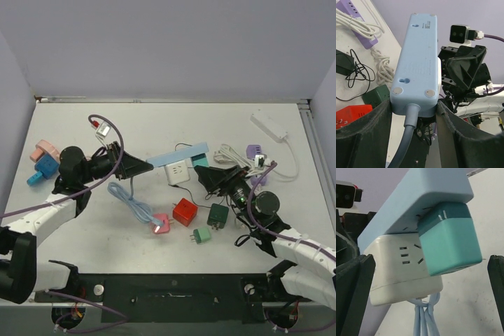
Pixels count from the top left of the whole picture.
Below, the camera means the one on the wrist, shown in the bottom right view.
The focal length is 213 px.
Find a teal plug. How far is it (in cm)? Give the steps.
Position in the image: (450, 240)
Edges: (438, 203), (456, 270)
Span in pixels = sqrt((456 - 438)^2 + (270 - 203)^2) = 69 px
True span: about 4.5 cm
Depth = focal length * true span / span in pixels = 213 * 4.5 / 69 = 13.9 cm
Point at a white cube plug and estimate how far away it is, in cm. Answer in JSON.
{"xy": [398, 271], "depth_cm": 17.5}
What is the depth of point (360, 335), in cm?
75.4
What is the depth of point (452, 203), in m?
0.14
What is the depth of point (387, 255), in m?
0.18
